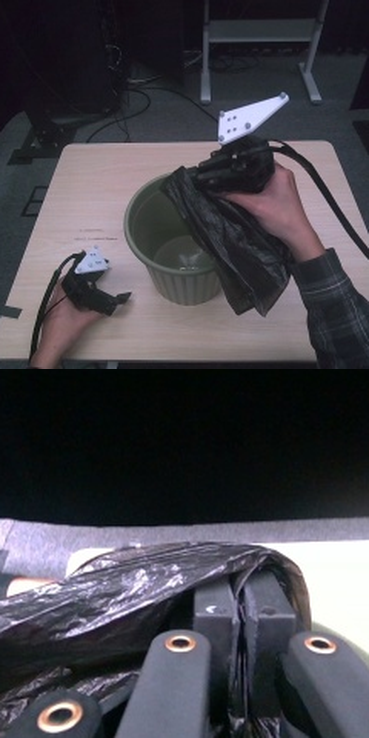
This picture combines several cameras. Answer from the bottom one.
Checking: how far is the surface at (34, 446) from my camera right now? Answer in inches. Roughly 45.7 inches
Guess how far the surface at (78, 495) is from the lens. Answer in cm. Roughly 128.0 centimeters
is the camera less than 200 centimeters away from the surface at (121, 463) Yes
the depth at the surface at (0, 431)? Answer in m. Roughly 1.132 meters
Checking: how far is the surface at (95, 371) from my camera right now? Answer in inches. Roughly 39.9 inches
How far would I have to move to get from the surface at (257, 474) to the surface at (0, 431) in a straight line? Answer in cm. Roughly 82.0 centimeters
